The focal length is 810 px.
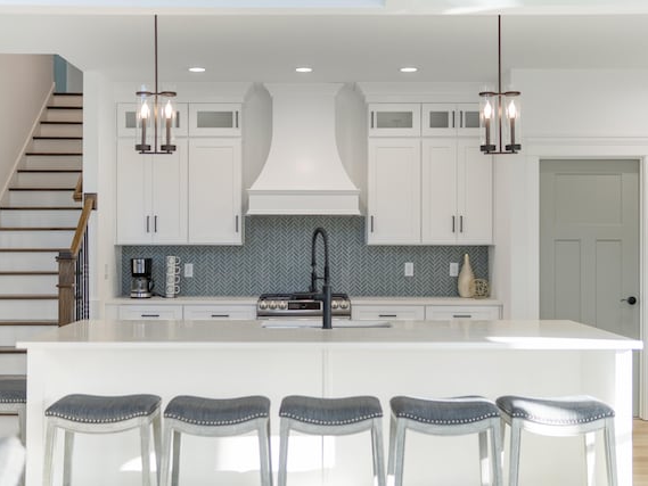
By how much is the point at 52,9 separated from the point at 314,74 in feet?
8.67

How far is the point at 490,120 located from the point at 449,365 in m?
1.34

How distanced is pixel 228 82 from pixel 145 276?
1.78 m

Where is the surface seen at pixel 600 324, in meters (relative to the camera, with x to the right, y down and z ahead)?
(2.25, 0.67, 6.59)

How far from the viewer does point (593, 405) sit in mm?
3503

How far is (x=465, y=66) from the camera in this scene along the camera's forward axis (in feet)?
20.2

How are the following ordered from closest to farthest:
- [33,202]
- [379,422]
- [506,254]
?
[379,422] → [506,254] → [33,202]

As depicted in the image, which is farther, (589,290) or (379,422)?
(589,290)

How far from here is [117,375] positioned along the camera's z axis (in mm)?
4073

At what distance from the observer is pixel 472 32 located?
5.16 metres

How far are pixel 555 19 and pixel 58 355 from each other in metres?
3.41

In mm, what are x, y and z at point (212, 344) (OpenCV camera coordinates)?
(-519, 471, 3771)

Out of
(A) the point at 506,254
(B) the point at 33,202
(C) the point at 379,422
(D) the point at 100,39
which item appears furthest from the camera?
(B) the point at 33,202

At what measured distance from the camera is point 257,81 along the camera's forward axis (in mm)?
6671

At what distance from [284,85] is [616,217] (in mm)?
2931

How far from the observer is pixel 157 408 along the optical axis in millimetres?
3611

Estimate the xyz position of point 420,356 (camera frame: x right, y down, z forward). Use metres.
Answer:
(0.49, 0.58, 4.12)

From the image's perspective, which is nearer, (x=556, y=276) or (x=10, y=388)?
(x=10, y=388)

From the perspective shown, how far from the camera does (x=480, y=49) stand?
18.4ft

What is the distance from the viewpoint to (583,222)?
661 centimetres

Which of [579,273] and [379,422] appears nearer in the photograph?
[379,422]

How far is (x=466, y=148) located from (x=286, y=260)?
1.83 metres

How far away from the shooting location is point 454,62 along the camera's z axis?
19.7ft
